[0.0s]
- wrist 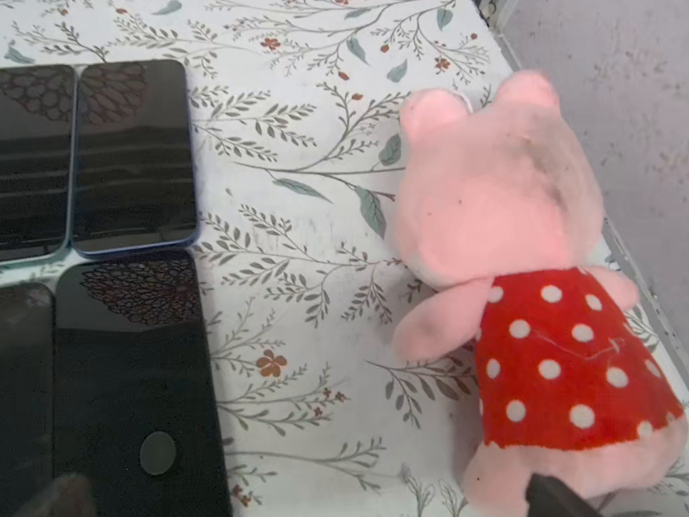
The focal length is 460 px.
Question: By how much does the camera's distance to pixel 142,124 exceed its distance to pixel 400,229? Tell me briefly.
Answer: The gap is 0.046 m.

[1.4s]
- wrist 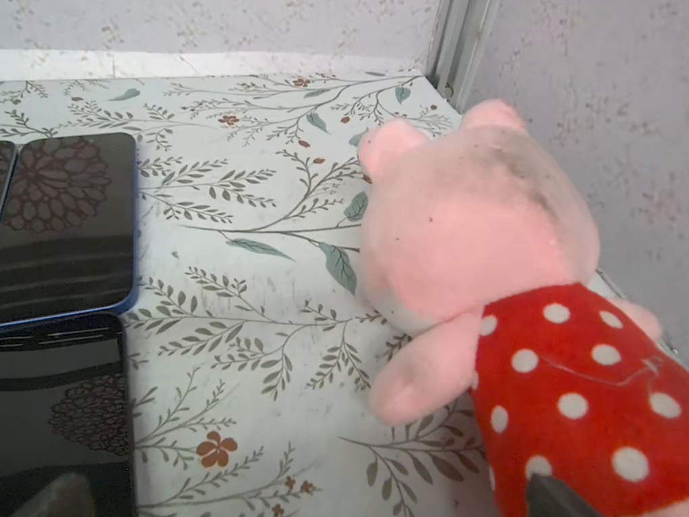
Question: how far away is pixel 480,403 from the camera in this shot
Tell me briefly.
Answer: About 0.167 m.

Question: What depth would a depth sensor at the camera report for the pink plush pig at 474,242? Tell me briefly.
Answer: It's roughly 0.176 m from the lens.

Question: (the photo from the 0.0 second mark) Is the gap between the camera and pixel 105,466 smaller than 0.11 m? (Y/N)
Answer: N

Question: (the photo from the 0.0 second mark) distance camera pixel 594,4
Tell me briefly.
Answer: Roughly 0.378 m.

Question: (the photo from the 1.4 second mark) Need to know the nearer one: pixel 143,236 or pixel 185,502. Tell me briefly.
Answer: The closer one is pixel 185,502.

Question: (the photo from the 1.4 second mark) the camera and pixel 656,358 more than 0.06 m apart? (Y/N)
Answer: Y

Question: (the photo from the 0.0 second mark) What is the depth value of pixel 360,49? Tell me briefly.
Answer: The depth is 0.374 m.

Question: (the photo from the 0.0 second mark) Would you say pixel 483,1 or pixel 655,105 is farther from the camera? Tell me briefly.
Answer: It's pixel 483,1.

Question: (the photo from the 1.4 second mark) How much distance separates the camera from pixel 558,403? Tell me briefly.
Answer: About 0.146 m from the camera.

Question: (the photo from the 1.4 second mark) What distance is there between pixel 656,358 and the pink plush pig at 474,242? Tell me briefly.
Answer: Somewhere around 0.065 m.

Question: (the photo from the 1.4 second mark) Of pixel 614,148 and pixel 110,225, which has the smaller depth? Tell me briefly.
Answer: Pixel 110,225 is closer.

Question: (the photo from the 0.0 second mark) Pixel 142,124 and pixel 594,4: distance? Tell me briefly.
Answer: Just about 0.364 m.

